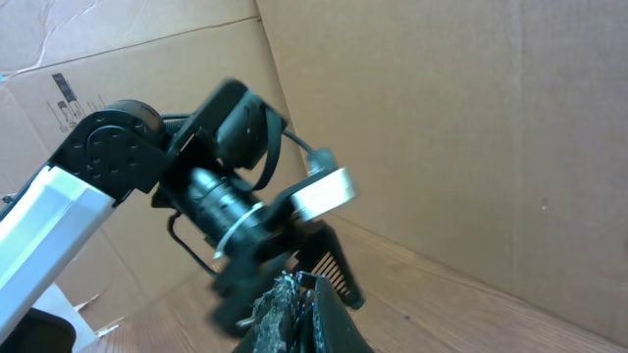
the surface at (114,317) depth value: 0.90 meters.
camera-to-surface at (292,24) distance: 0.80 meters.
Euclidean distance the surface at (252,108) to the surface at (622,144): 0.44 meters.
the surface at (318,320) distance from lens: 0.07 meters.
depth reading for the surface at (610,61): 0.36 meters.
estimated 3D distance, the surface at (292,24) to the surface at (114,317): 0.95 meters.
estimated depth of the surface at (622,144): 0.38 meters.
